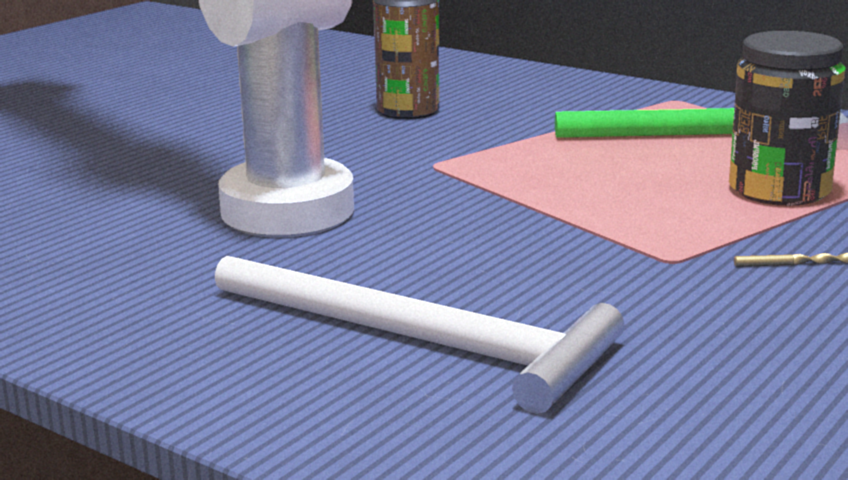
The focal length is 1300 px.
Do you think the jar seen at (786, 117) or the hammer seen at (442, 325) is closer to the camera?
Between the jar seen at (786, 117) and the hammer seen at (442, 325), the one that comes first in depth is the hammer.
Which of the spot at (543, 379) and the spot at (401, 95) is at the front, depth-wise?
Comparing the spot at (543, 379) with the spot at (401, 95), the nearer to the camera is the spot at (543, 379).
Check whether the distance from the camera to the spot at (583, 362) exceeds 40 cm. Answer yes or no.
Yes.
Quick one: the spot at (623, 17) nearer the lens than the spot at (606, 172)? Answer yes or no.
No.
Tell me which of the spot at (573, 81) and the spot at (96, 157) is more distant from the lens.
Of the spot at (573, 81) and the spot at (96, 157), the one with the larger depth is the spot at (573, 81).
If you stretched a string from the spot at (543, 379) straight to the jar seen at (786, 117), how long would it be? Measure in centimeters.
The straight-line distance between the spot at (543, 379) and the jar seen at (786, 117) is 40.3 cm.
